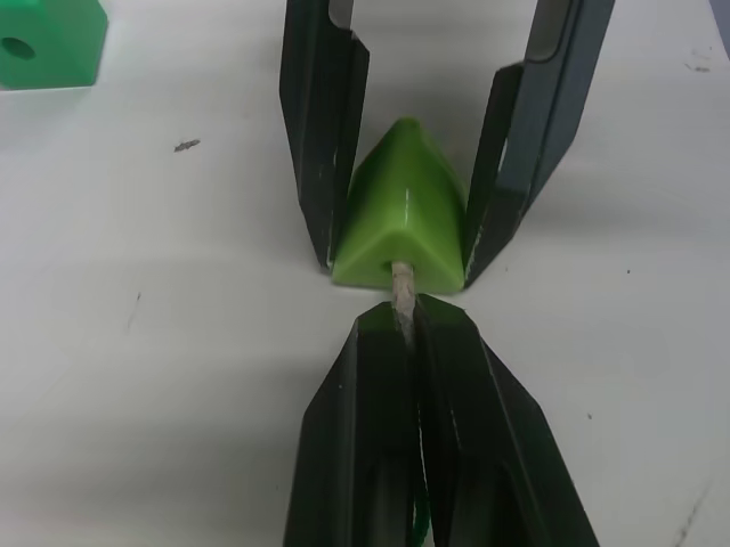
- Looking at this photo, what's the depth of the lime block at (402, 218)?
- 3.6 inches.
- Looking at this photo, what's the depth of point (173, 349)?
- 4.2 inches.
- Looking at this photo, what's the depth of point (256, 406)?
- 3.9 inches.
- Looking at this photo, what's the depth of point (177, 285)?
- 4.4 inches.
- Looking at this photo, what's the depth of point (21, 508)?
- 3.7 inches.
- Looking at this photo, what's the depth of point (461, 370)?
- 2.7 inches.
- Is the gap between the camera and point (497, 170) smaller than 1 inch?
- No.
